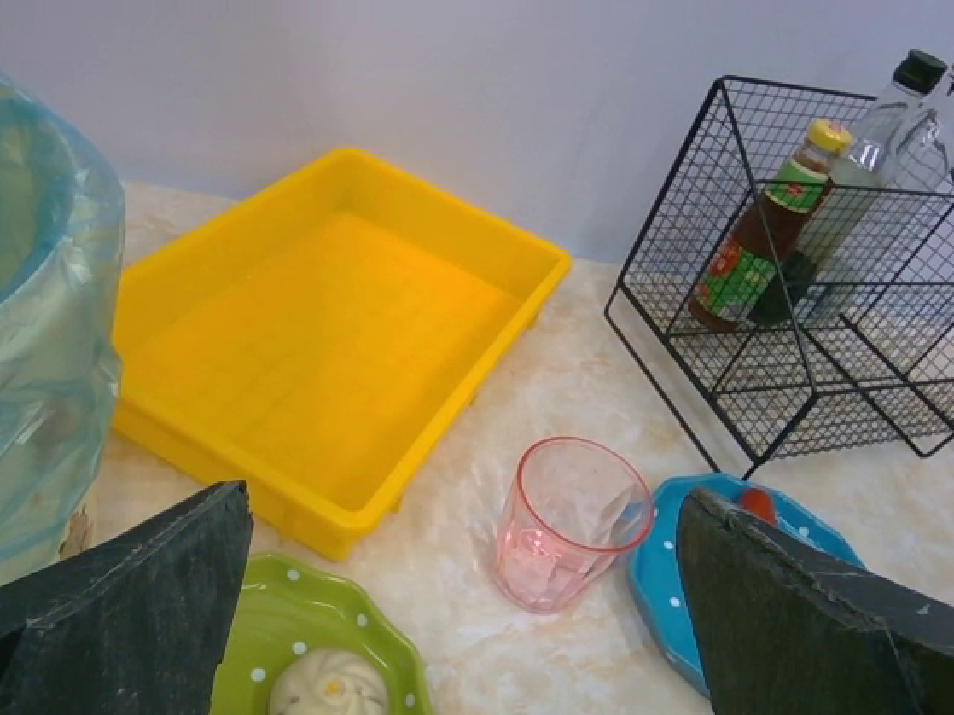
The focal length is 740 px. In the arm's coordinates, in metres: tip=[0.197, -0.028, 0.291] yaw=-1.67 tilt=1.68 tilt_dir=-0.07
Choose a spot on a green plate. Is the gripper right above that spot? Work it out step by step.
Green plate: pixel (306, 610)
Where the gripper would land: below the picture
Error right in the picture ≈ -0.022 m
Error up in the picture ≈ 0.130 m
Picture right, in the arm's axes = (cos(yaw), sin(yaw)) = (cos(-1.67), sin(-1.67)) = (-0.099, -0.995)
Picture up, in the arm's axes = (-sin(yaw), cos(yaw)) = (0.995, -0.099)
Move = error right * picture right + error up * picture up = -0.022 * (-0.099, -0.995) + 0.130 * (0.995, -0.099) = (0.132, 0.009) m
Goal = tip + move = (0.197, -0.028) + (0.132, 0.009) = (0.329, -0.019) m
Distance to move = sqrt(0.132^2 + 0.009^2) = 0.132 m
Lined up (within 0.02 m)? 0.132 >= 0.02, so no
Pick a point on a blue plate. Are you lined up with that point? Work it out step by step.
Blue plate: pixel (657, 589)
Where the gripper would land: below the picture
Error right in the picture ≈ 0.204 m
Error up in the picture ≈ 0.180 m
Picture right, in the arm's axes = (cos(yaw), sin(yaw)) = (cos(-1.67), sin(-1.67)) = (-0.099, -0.995)
Picture up, in the arm's axes = (-sin(yaw), cos(yaw)) = (0.995, -0.099)
Move = error right * picture right + error up * picture up = 0.204 * (-0.099, -0.995) + 0.180 * (0.995, -0.099) = (0.159, -0.221) m
Goal = tip + move = (0.197, -0.028) + (0.159, -0.221) = (0.356, -0.249) m
Distance to move = sqrt(0.159^2 + (-0.221)^2) = 0.272 m
Lined up (within 0.02 m)? 0.272 >= 0.02, so no
